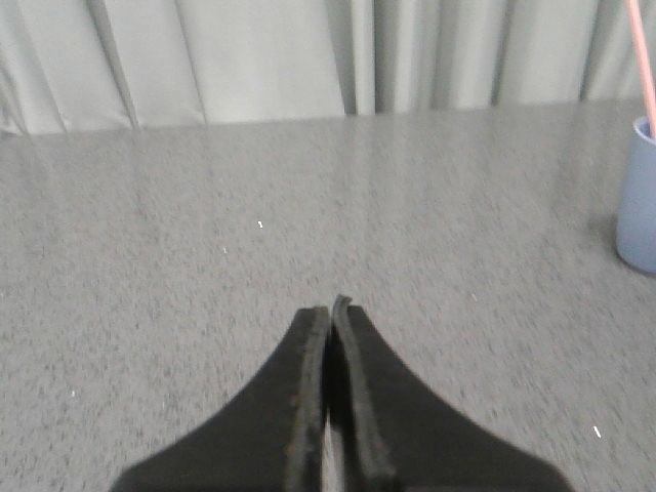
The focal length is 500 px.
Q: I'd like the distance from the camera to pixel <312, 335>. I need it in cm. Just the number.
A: 10.3
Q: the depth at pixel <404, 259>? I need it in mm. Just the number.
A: 415
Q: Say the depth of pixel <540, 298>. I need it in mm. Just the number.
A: 370
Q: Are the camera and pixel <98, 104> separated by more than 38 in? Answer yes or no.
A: No
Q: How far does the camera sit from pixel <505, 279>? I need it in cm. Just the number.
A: 39.0
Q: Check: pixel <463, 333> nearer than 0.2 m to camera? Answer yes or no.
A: No
